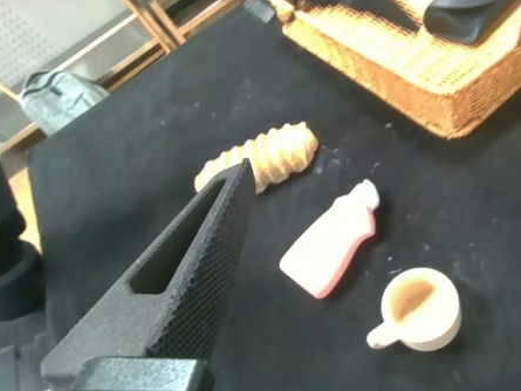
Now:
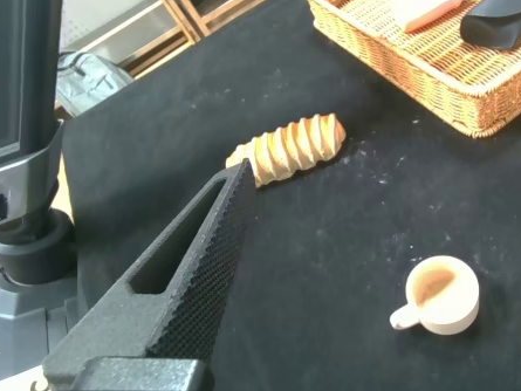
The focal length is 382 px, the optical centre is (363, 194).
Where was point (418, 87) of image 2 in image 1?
[389, 89]
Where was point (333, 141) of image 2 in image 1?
[304, 150]
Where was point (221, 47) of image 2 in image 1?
[190, 60]
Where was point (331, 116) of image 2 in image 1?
[302, 125]
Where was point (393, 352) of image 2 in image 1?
[375, 372]
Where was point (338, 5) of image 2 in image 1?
[305, 9]
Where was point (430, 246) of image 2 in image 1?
[408, 257]
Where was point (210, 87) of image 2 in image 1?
[179, 101]
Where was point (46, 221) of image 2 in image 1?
[11, 253]
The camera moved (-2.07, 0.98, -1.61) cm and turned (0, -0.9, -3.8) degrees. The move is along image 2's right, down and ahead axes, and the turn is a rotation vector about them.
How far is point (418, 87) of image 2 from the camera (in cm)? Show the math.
In image 1: (389, 89)
Lens distortion: small
Without the rotation = (389, 89) rotated by (0, 0.9, 3.8) degrees = (402, 91)
Shift in x = 402 - 418 = -16 px
Pixels from centre = 402 - 363 = 39 px
Depth = (focal length * move right - pixels from centre * move ahead) / shift = (382 * (-2.07) - 39 * (-1.61)) / (-16) = (-790.74 - (-62.79)) / (-16) = -727.95 / (-16) = 45.5 cm
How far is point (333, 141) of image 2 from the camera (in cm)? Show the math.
In image 1: (304, 150)
Lens distortion: small
Without the rotation = (304, 150) rotated by (0, 0.9, 3.8) degrees = (313, 146)
Shift in x = 313 - 333 = -20 px
Pixels from centre = 313 - 363 = -50 px
Depth = (focal length * move right - pixels from centre * move ahead) / shift = (382 * (-2.07) - (-50) * (-1.61)) / (-20) = (-790.74 - 80.5) / (-20) = -871.24 / (-20) = 43.6 cm
